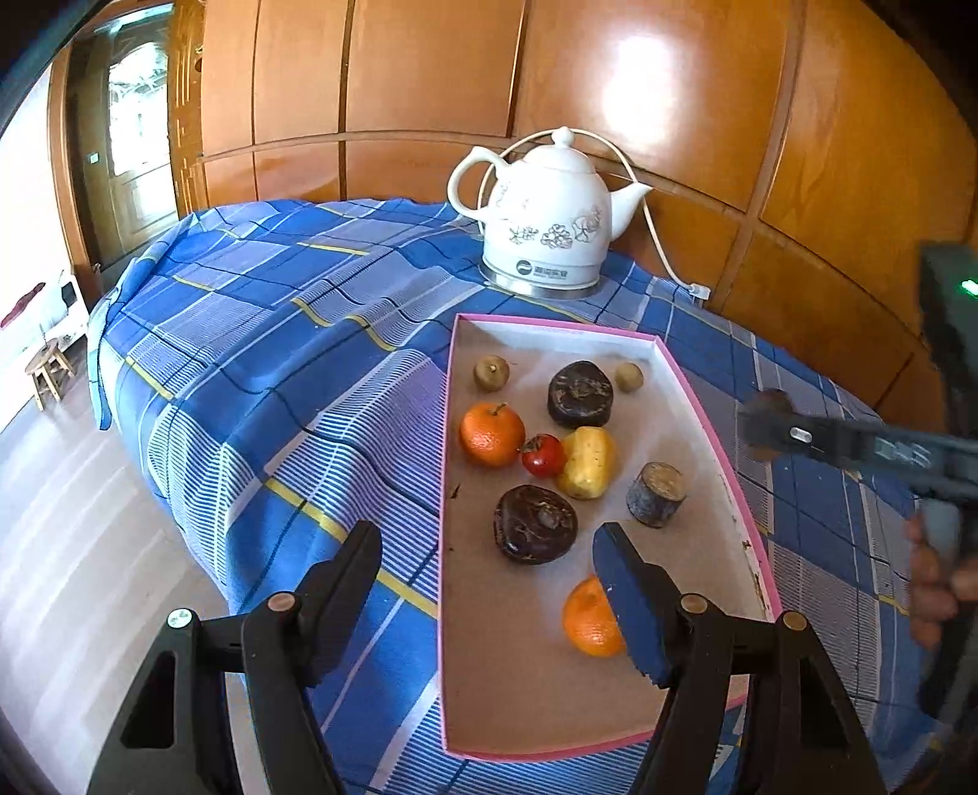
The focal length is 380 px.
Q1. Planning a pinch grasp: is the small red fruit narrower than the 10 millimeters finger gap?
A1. Nope.

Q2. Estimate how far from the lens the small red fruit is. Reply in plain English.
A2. Maybe 218 millimeters.

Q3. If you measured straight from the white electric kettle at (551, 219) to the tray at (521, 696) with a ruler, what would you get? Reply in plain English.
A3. 396 millimeters

